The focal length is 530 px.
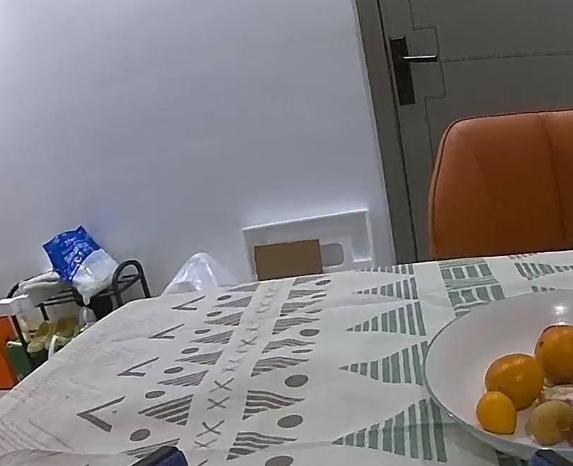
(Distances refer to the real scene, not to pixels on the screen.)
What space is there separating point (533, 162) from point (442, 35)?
3.246 ft

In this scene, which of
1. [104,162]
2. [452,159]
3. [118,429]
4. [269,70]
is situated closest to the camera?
[118,429]

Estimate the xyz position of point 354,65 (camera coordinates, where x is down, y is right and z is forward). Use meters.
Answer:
(-0.574, 0.215, 1.739)

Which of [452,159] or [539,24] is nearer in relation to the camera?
[452,159]

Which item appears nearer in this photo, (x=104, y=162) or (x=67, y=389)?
(x=67, y=389)

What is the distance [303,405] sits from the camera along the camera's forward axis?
14.99 inches

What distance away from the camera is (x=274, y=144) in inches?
73.84

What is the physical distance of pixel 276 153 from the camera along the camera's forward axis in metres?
1.88

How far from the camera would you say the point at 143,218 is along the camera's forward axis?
2070 millimetres

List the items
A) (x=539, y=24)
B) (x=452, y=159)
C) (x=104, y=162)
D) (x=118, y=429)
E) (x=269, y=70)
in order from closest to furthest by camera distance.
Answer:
(x=118, y=429) → (x=452, y=159) → (x=539, y=24) → (x=269, y=70) → (x=104, y=162)

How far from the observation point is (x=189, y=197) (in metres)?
2.00

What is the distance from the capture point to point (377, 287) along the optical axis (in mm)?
581

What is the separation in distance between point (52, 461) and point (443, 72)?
1.64m

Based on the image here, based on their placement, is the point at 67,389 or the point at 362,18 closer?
the point at 67,389

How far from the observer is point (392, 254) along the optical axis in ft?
6.12

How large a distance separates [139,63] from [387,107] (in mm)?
939

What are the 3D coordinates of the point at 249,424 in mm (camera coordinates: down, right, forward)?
(140, -29, 375)

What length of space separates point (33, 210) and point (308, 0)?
1.45 meters

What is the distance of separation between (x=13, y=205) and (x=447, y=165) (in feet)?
6.72

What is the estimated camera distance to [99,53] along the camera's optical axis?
1933mm

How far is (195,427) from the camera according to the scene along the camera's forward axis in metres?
0.39

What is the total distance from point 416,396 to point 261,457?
0.387ft

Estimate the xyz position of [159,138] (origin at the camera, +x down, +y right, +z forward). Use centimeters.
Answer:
(-36.8, -48.4, 196.8)
